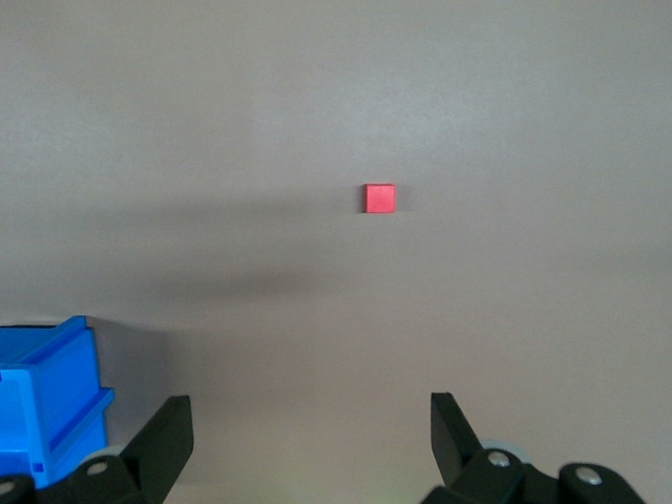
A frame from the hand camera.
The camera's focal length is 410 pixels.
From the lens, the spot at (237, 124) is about 518 millimetres away.
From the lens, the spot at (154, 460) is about 119 millimetres away.
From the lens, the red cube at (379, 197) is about 512 millimetres away.
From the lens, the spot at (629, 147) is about 528 millimetres away.
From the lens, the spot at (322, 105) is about 514 millimetres away.
